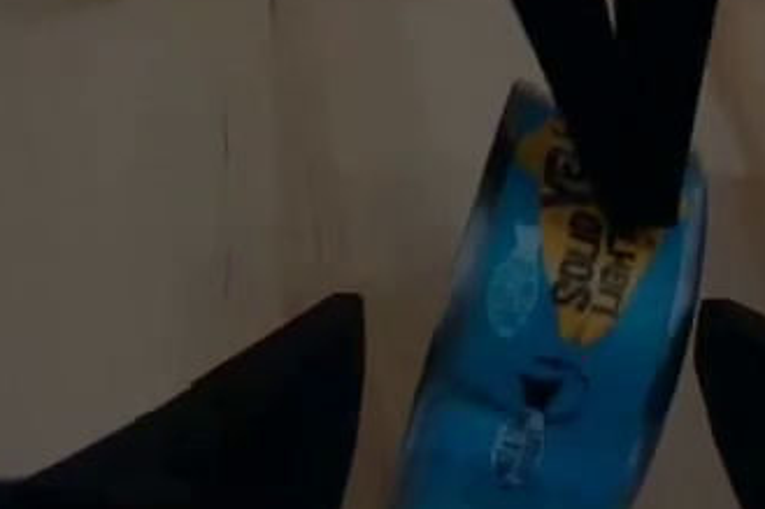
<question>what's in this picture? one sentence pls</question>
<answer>A dim, blurry close-up shows a shiny blue item with a yellow patch and dark lettering on a pale brown surface, with dark gripper parts around it.</answer>
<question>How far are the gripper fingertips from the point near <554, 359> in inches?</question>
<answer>around 0.4 in</answer>
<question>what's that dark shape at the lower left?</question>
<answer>It looks like part of the gripper, probably a finger or jaw.</answer>
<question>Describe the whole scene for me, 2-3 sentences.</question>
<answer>The view is dark and a bit blurry, looking at a pale brown, possibly wooden surface. A glossy blue item, maybe a package or container, lies tilted on the right side, with a yellow patch carrying dark text and some small pale markings. Black gripper parts come in from the top and from both lower sides.</answer>
